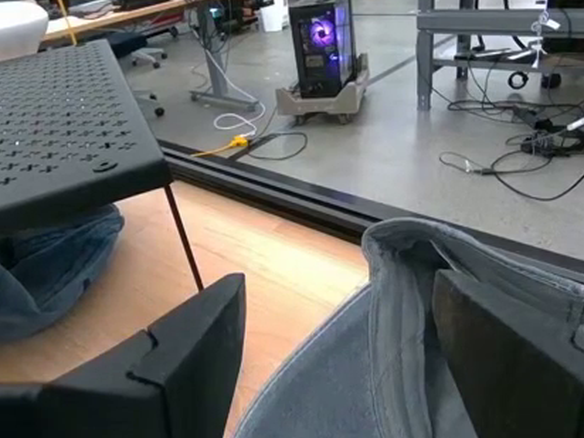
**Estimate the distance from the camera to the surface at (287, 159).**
About 237 centimeters.

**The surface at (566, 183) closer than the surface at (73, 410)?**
nope

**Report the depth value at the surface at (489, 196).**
I'd say 188 centimeters.

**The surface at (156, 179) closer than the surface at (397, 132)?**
yep

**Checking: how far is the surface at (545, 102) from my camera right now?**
The depth is 253 centimeters.

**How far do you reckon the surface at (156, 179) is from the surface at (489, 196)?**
Best guess: 190 centimeters.

